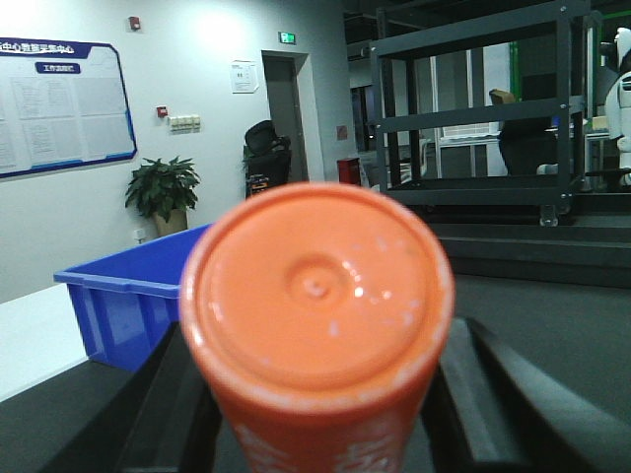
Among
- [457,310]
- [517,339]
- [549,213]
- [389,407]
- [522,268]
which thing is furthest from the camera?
[549,213]

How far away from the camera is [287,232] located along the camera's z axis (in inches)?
3.67

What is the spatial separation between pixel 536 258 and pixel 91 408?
0.872m

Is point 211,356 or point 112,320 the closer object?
point 211,356

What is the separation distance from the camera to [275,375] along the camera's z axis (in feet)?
0.248

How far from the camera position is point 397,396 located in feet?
0.249

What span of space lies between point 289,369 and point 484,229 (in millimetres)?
1178

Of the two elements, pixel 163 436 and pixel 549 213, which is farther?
pixel 549 213

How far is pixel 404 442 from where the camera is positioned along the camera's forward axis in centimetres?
9.4

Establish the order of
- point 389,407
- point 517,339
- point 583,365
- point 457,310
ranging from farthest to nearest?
point 457,310
point 517,339
point 583,365
point 389,407

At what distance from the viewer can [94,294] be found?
838 mm

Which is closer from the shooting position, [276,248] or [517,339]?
[276,248]

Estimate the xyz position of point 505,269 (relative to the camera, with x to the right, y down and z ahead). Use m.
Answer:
(0.415, 0.109, 1.065)

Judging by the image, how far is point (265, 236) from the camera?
93mm

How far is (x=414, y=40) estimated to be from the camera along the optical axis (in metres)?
1.634

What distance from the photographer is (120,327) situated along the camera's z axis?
0.823 m

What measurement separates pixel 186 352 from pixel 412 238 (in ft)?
0.165

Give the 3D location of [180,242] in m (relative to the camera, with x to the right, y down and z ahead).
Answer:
(-0.299, 0.052, 1.079)

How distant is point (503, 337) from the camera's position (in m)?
0.792

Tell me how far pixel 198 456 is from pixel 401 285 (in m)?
0.045

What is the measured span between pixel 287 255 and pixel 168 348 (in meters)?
0.033

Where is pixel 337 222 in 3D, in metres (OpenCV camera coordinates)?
(0.004, 0.000, 0.094)
